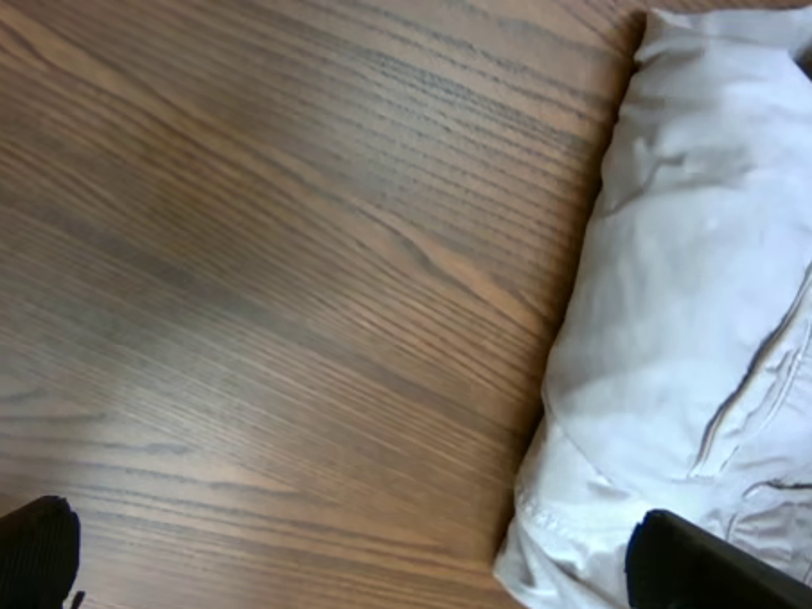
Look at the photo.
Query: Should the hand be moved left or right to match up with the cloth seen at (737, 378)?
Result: right
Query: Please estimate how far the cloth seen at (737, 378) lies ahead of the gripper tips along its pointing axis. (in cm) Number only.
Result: 16.1
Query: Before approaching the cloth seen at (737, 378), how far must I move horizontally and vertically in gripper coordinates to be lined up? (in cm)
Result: right: 17.7, down: 6.8
